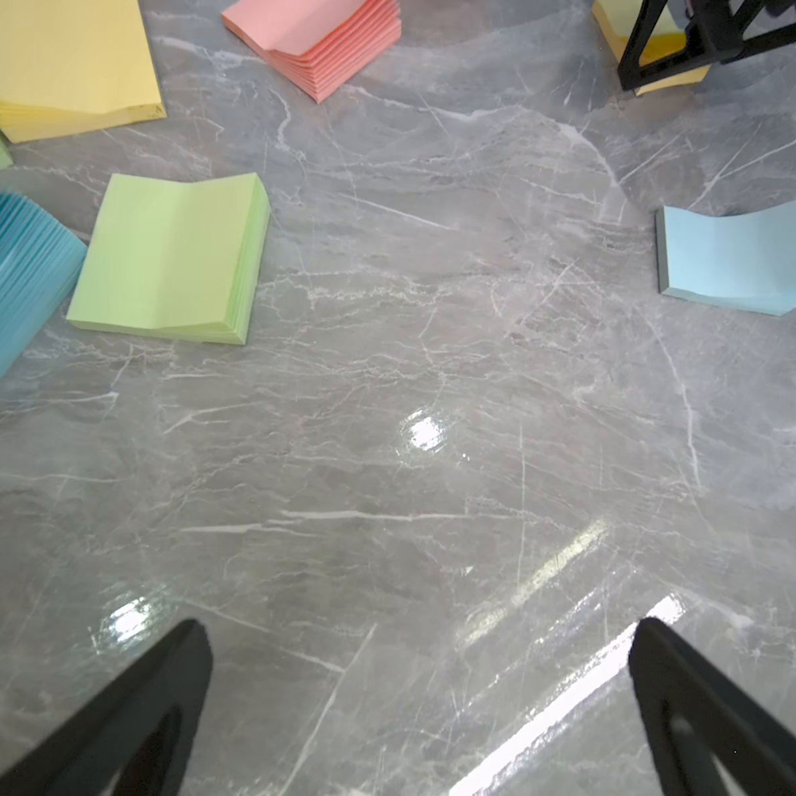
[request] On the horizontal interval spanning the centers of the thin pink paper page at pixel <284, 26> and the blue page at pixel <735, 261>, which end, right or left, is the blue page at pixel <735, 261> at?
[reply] right
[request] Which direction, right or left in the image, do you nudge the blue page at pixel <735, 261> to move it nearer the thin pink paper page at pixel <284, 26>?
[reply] left
